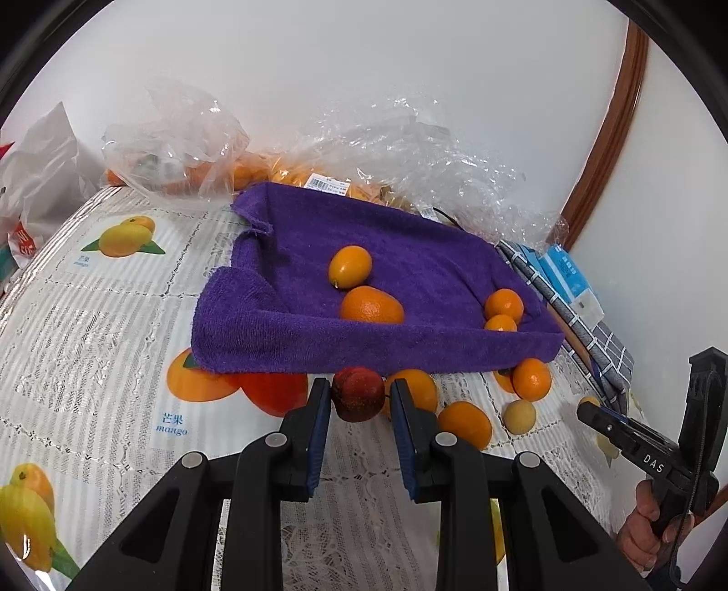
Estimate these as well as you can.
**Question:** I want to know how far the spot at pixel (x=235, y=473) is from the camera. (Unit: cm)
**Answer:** about 6 centimetres

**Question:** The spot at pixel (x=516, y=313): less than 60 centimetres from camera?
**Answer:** yes

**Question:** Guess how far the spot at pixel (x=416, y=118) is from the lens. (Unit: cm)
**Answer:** about 39 centimetres

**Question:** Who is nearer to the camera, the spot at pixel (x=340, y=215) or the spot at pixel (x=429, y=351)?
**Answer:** the spot at pixel (x=429, y=351)

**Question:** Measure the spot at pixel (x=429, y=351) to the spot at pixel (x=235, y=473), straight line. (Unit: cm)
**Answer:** about 14 centimetres

